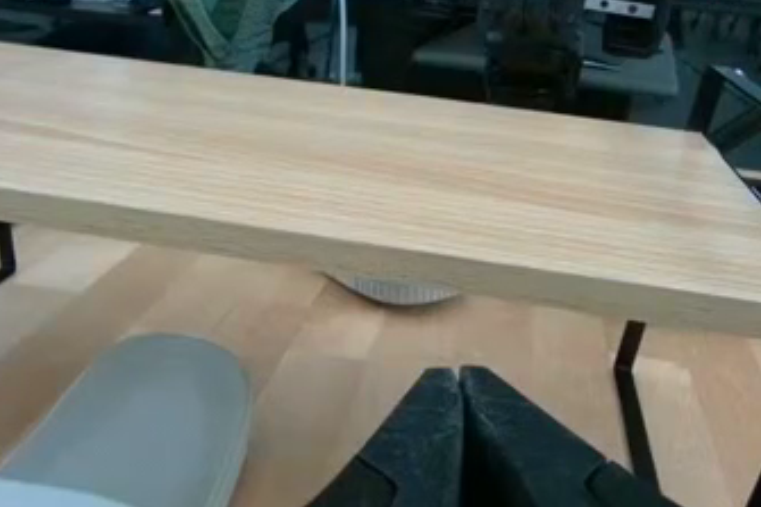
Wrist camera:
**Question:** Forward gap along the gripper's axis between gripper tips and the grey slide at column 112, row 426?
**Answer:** 17.3 cm

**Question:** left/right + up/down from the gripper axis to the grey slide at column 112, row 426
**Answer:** left by 12.9 cm / down by 11.0 cm

